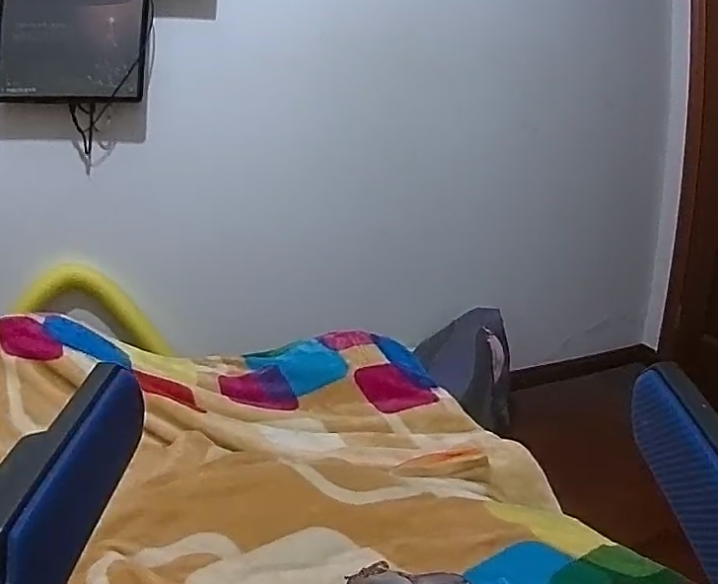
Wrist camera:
Need depth of point <615, 421> from the camera. Give it in meters.

1.90 m

Compute the depth of point <551, 201> in camera coordinates. Give it in meters.

1.95 m

Under 0.99 m from the camera, point <413, 6>? Answer yes or no.

no

quick check: point <122, 73> or point <262, 368> closer to cam?

point <262, 368>

What's the distance to point <540, 219> from the camera position in meters?

1.96 m

